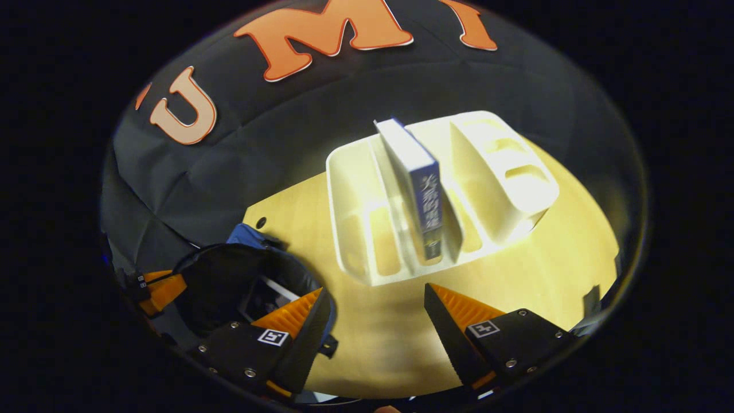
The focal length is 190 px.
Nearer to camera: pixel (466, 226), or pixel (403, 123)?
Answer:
pixel (466, 226)
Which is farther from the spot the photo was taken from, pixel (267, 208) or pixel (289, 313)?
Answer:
pixel (267, 208)
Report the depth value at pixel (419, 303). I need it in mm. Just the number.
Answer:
273
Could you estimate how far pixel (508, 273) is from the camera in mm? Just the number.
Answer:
242
